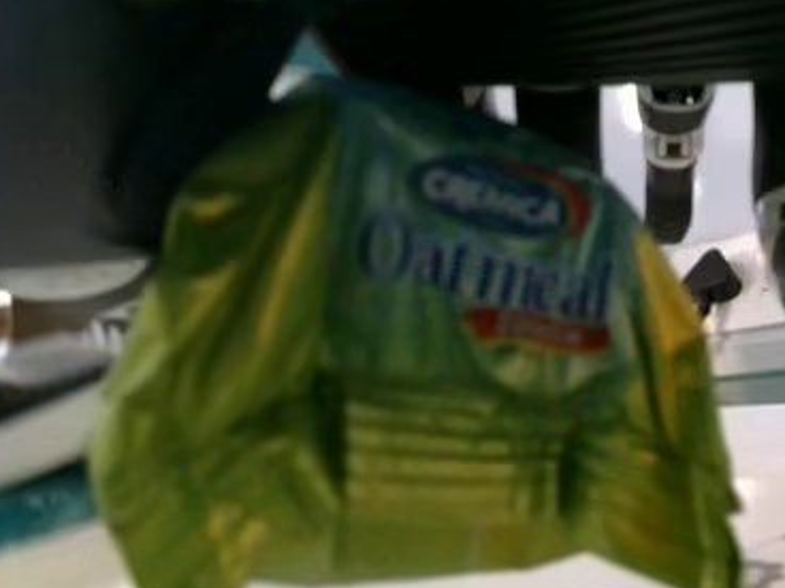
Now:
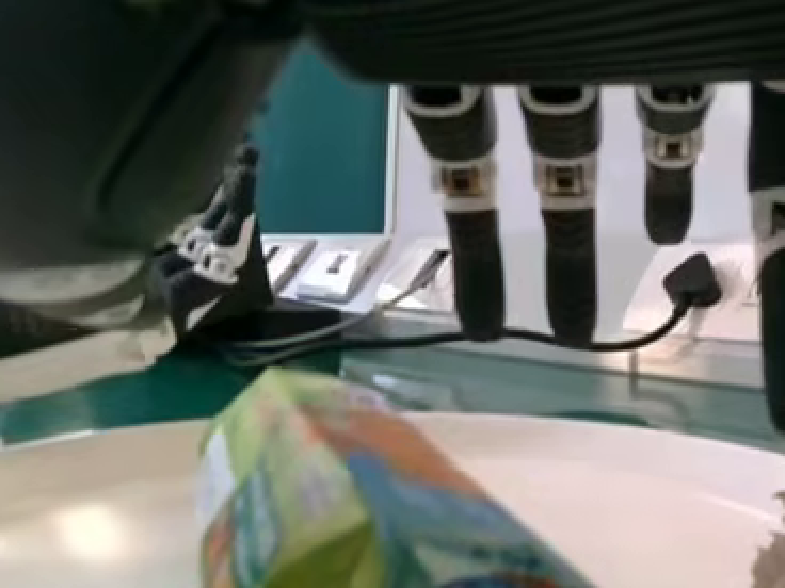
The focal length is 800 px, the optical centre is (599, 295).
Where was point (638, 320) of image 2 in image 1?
hidden
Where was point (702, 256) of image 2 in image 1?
[716, 252]
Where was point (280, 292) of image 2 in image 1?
hidden
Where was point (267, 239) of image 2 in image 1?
hidden
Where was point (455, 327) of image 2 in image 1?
hidden
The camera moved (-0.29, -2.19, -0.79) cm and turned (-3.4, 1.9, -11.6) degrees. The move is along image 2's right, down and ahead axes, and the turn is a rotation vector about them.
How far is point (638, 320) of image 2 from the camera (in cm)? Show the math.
Match in image 1: hidden, so can't triangulate
Depth: about 59.4 cm
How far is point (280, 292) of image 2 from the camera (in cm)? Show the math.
Match in image 1: hidden, so can't triangulate
Depth: about 91.0 cm
